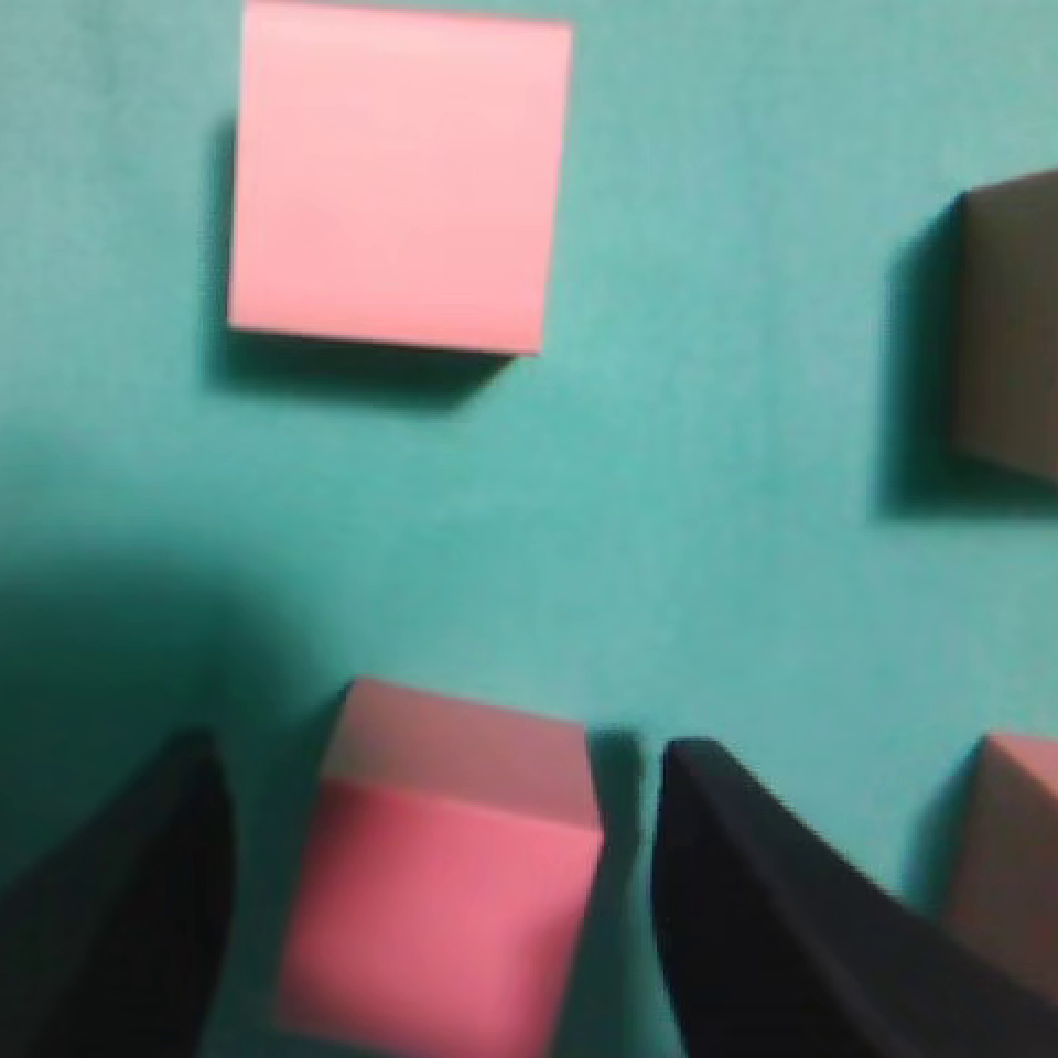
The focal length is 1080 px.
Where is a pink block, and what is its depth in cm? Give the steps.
Position in the image: (455, 832)
Edges: (308, 850), (585, 911)
Size in the image = √((585 − 308)² + (911 − 850)²) = 284 px
Real size ≈ 3.0 cm
Depth = focal length × real size / size in the image = 1080 × 3.0 / 284 = 11.4 cm
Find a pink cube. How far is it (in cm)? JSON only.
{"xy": [1052, 386], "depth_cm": 10.8}
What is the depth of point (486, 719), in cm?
13.6
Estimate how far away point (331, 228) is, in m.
0.11
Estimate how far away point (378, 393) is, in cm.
13.4
